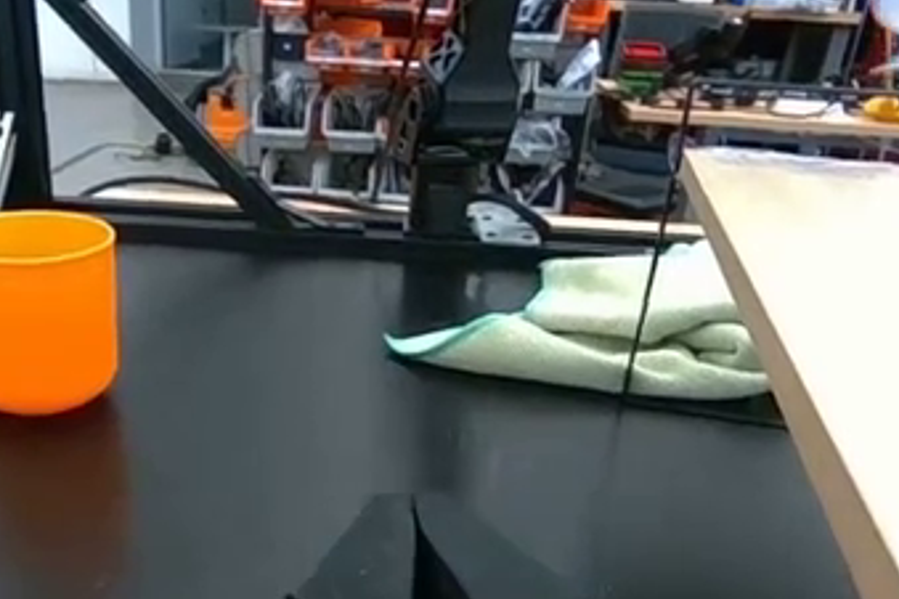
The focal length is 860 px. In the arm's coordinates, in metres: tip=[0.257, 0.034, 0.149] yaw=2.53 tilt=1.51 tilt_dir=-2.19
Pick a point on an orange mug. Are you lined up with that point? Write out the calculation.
Orange mug: at (35, 306)
Spot straight below the gripper: below the image
Gap right in the image ~ -0.151 m
Gap up in the image ~ 0.304 m
Image right, in the arm's axes = (cos(yaw), sin(yaw)) = (cos(2.53), sin(2.53)) = (-0.819, 0.574)
Image up, in the arm's axes = (-sin(yaw), cos(yaw)) = (-0.574, -0.819)
Move = gap right * image right + gap up * image up = -0.151 * (-0.819, 0.574) + 0.304 * (-0.574, -0.819) = (-0.051, -0.336) m
New position = tip + move = (0.257, 0.034) + (-0.051, -0.336) = (0.206, -0.302) m
Distance to move = sqrt((-0.051)**2 + (-0.336)**2) = 0.340 m
Lined up (within 0.02 m)? 0.340 >= 0.02, so no
